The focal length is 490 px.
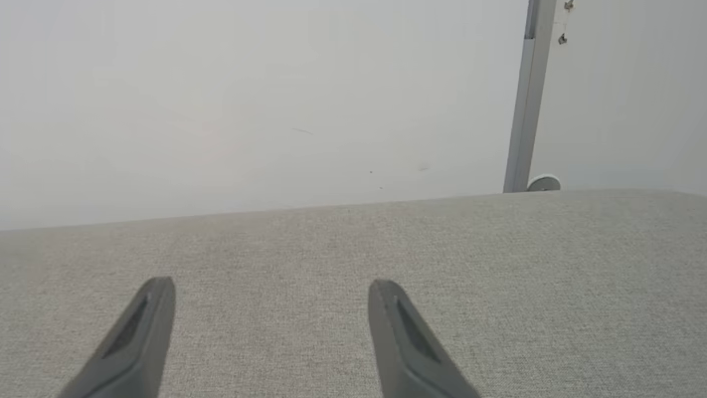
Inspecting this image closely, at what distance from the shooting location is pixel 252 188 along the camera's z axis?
2.033 ft

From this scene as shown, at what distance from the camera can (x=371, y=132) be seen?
604 millimetres

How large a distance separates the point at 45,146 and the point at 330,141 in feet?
1.164

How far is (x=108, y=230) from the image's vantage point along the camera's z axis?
0.435 m

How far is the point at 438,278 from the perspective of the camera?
0.347 m

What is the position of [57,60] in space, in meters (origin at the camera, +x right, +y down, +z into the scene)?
(-0.336, -0.160, 0.520)

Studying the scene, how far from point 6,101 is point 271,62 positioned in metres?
0.323

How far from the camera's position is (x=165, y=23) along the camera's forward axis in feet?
1.701

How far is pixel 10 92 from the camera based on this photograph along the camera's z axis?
1.731 ft

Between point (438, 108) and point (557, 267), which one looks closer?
point (557, 267)

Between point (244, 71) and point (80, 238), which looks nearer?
point (80, 238)

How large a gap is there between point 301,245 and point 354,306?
86 mm

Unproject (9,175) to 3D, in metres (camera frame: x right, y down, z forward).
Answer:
(-0.440, -0.031, 0.572)

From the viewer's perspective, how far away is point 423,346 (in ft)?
0.304

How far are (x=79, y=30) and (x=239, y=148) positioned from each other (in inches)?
8.81

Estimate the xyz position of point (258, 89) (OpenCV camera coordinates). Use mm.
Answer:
(-110, -127, 565)

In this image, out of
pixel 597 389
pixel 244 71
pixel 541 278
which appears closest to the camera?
pixel 597 389

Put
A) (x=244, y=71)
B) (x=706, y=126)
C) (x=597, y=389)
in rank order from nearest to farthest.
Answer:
(x=597, y=389), (x=244, y=71), (x=706, y=126)

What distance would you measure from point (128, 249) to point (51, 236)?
10.3 cm

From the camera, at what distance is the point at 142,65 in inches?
21.06

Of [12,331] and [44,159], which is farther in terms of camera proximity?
[44,159]

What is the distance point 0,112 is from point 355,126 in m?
0.430

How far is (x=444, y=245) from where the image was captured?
0.387 meters
